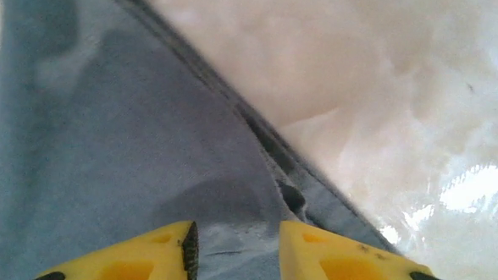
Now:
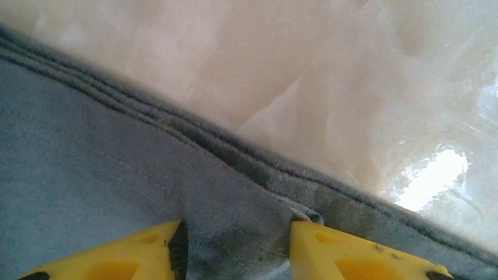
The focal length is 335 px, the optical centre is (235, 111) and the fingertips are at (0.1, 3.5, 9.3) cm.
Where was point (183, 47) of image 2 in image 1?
[267, 57]
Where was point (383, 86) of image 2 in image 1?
[391, 133]
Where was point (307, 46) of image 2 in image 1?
[353, 88]
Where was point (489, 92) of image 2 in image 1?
[456, 160]
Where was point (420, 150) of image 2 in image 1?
[401, 186]
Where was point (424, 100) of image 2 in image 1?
[415, 151]
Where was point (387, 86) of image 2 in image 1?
[394, 134]
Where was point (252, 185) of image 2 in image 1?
[277, 171]
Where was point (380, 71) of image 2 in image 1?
[394, 122]
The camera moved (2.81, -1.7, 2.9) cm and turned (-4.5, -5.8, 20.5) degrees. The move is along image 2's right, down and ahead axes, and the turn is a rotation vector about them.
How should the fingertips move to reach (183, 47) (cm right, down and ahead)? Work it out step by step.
Same point in image 1: (267, 57)
Lens distortion: small
With the camera's turn undone = (267, 57) rotated by (4.5, 5.8, -20.5) degrees = (275, 15)
Parallax in x = 275 - 183 = 92 px
Pixels from centre = 275 - 235 = 40 px
Depth = (focal length · move right - pixels from centre · move ahead) / parallax = (335 · 2.81 - 40 · 2.9) / 92 = (941.35 - 116) / 92 = 825.35 / 92 = 9.0 cm
Right of the camera = (x - centre x) · depth / focal length = (183 - 235) · 9.0 / 335 = -1.4 cm
Down from the camera = (y - centre y) · depth / focal length = (47 - 111) · 9.0 / 335 = -1.7 cm
From the fingertips = (right, down, depth) - fingertips = (-1.4, -1.7, 9.0) - (0.1, 3.5, 9.3) = (-1.5, -5.2, -0.3) cm
Between the fingers? no
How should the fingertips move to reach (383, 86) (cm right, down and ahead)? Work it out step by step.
Same point in image 1: (391, 133)
Lens distortion: small
With the camera's turn undone = (391, 133) rotated by (4.5, 5.8, -20.5) degrees = (427, 42)
Parallax in x = 427 - 383 = 44 px
Pixels from centre = 427 - 235 = 192 px
Depth = (focal length · move right - pixels from centre · move ahead) / parallax = (335 · 2.81 - 192 · 2.9) / 44 = (941.35 - 556.8) / 44 = 384.55 / 44 = 8.7 cm
Right of the camera = (x - centre x) · depth / focal length = (383 - 235) · 8.7 / 335 = 3.8 cm
Down from the camera = (y - centre y) · depth / focal length = (86 - 111) · 8.7 / 335 = -0.6 cm
From the fingertips = (right, down, depth) - fingertips = (3.8, -0.6, 8.7) - (0.1, 3.5, 9.3) = (3.7, -4.1, -0.6) cm
Between the fingers? no
